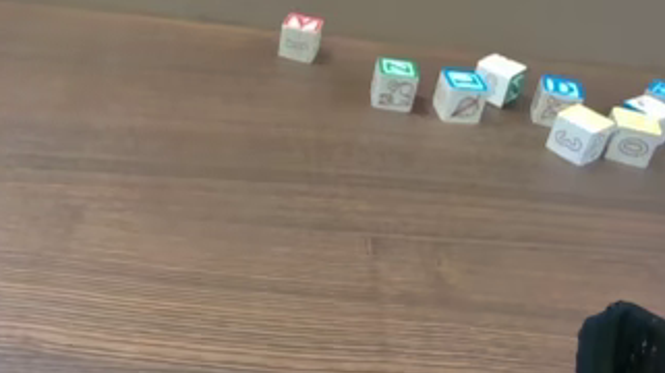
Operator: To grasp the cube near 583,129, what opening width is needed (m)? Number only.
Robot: 0.038
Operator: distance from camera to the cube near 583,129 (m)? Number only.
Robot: 0.473
